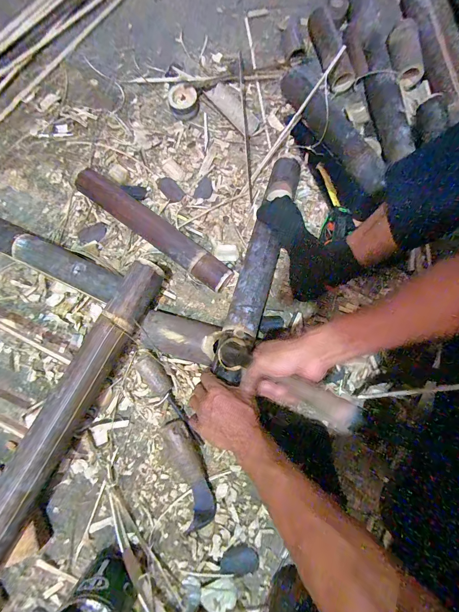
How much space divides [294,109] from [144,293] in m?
0.612

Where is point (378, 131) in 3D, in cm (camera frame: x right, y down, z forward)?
(37.8, -44.1, 71.2)

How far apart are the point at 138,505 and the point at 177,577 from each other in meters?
0.138

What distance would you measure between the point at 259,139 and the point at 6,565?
99.5cm

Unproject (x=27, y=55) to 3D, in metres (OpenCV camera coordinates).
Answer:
(-0.522, -0.648, 0.725)

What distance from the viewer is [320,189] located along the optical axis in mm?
670

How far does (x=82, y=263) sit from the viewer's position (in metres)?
0.545

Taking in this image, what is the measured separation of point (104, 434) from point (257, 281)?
0.421 meters

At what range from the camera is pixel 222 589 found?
499 mm

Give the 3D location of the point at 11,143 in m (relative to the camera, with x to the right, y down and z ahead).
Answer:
(-0.527, -0.393, 0.679)

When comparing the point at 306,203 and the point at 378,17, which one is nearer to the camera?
the point at 306,203

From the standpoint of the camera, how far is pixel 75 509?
0.515 meters

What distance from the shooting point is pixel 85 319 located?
0.596m

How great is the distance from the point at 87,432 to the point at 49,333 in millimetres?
214

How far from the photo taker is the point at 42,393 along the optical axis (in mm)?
560

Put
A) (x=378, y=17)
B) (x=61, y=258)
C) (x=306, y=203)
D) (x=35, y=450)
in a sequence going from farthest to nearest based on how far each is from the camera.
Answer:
(x=378, y=17)
(x=306, y=203)
(x=61, y=258)
(x=35, y=450)

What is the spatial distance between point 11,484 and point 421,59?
121.4 cm

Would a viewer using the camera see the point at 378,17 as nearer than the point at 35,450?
No

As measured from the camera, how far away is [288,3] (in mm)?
837

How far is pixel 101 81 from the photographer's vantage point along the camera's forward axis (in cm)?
72.0

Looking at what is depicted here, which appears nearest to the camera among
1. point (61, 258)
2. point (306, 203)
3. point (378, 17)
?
point (61, 258)

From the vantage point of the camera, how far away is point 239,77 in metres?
0.716

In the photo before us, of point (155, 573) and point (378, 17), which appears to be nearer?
point (155, 573)
